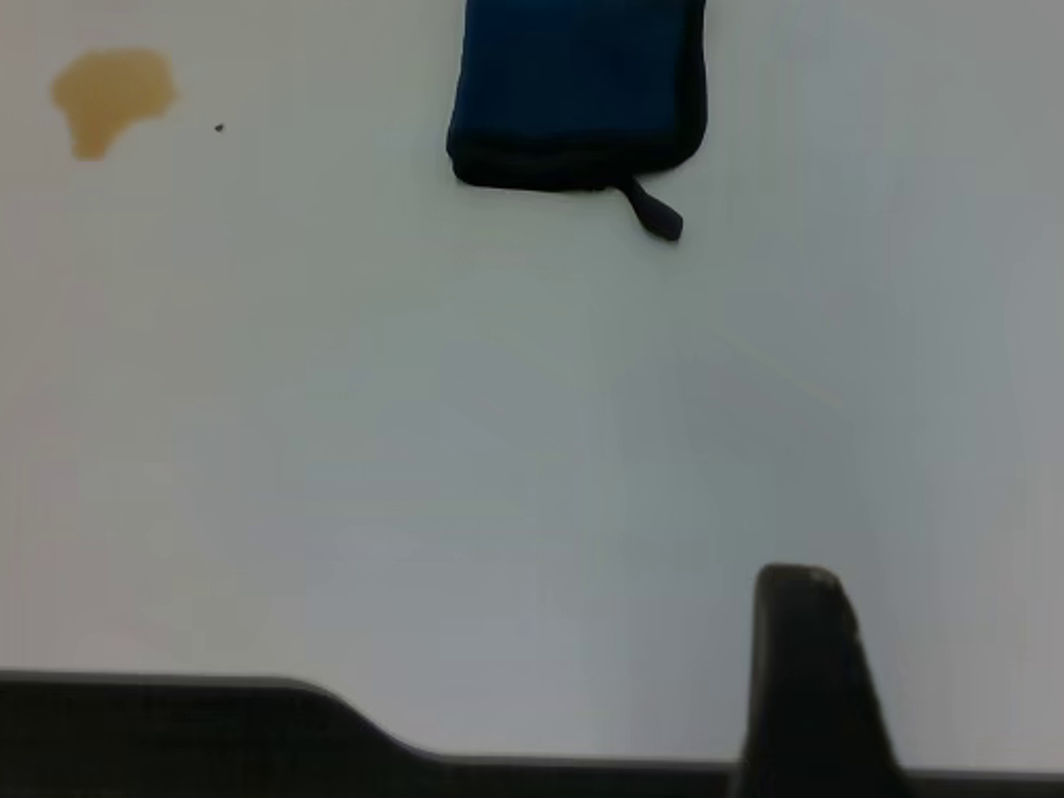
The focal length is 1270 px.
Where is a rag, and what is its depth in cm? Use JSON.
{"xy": [577, 76], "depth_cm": 56.6}
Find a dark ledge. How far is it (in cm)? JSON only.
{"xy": [114, 734], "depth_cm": 44.7}
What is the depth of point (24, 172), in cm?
56.4
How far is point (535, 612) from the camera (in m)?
0.465
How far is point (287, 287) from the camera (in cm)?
53.3
